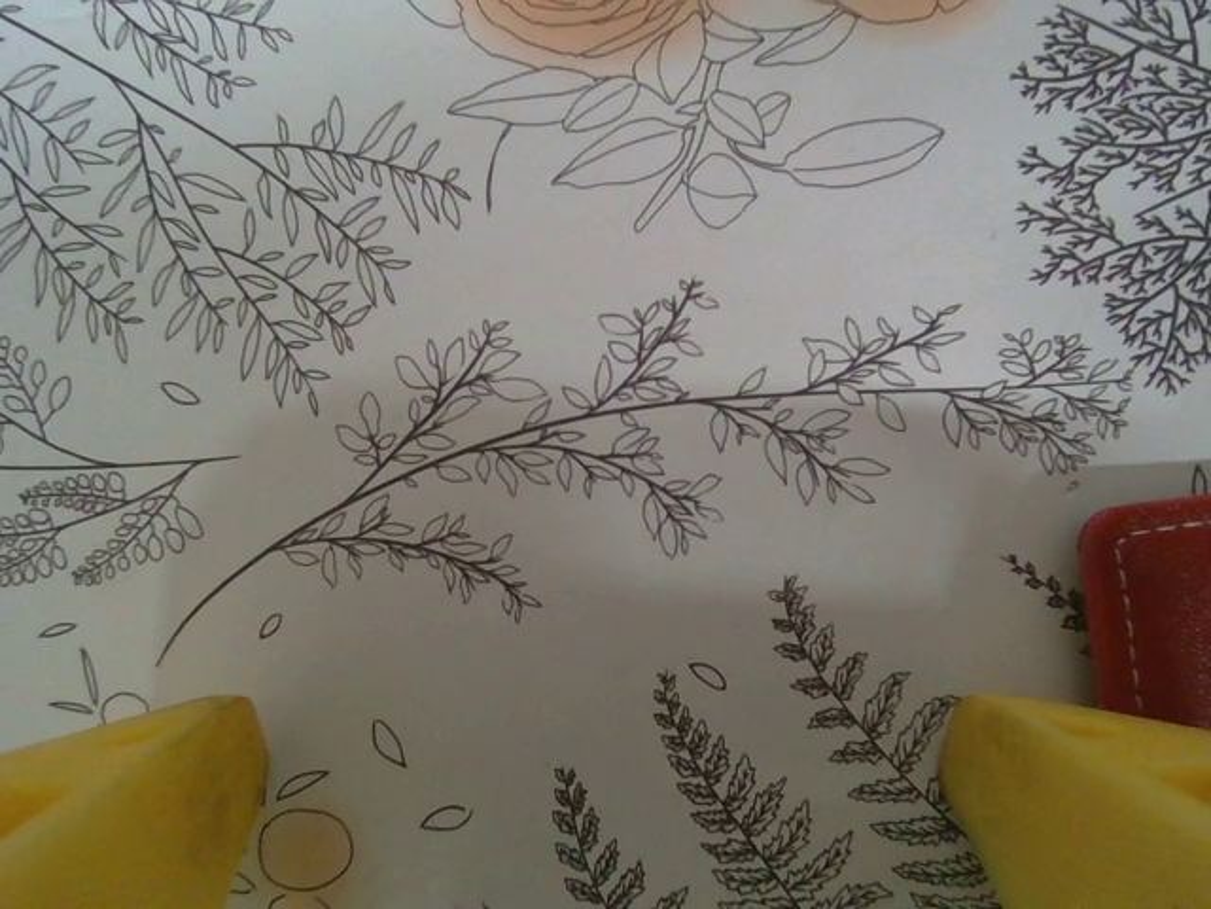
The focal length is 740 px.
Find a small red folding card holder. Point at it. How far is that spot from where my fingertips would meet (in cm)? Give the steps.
Where the fingertips would meet: pixel (626, 725), depth ≈ 9.4 cm
Small red folding card holder: pixel (1145, 553), depth ≈ 8.4 cm
Forward = object depth − fingertip depth = 8.4 − 9.4 = -1.0 cm
Right of the fingertips ≈ 6.0 cm
Down from the fingertips ≈ -2.3 cm
Straight-line distance = √(forward² + right² + down²) = √((-1.0)² + 6.0² + (-2.3)²) = 6.5 cm
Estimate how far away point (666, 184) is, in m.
0.097
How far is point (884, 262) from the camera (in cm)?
9.5
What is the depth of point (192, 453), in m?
0.099
